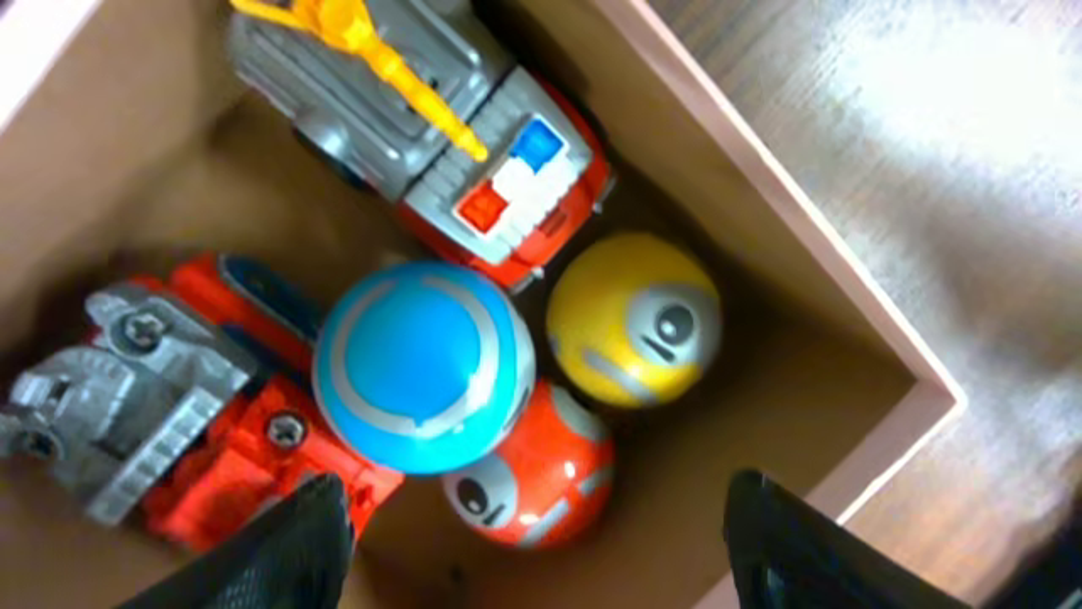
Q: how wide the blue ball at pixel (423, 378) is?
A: About 55 millimetres.
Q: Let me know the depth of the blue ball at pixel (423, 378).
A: About 132 millimetres.
